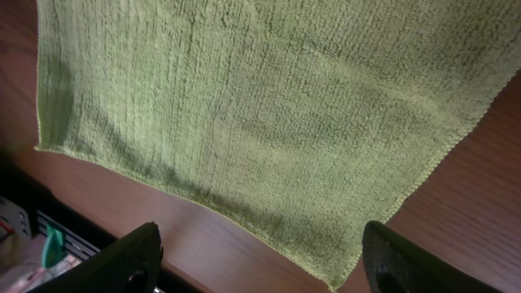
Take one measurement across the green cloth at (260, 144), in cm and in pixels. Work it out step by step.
Real size ≈ 30.6 cm
Opposite edges: (38, 144), (453, 144)
Size in pixels = 453 − 38 = 415 px
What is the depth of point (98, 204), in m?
0.310
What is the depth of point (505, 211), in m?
0.159
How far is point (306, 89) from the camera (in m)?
0.166
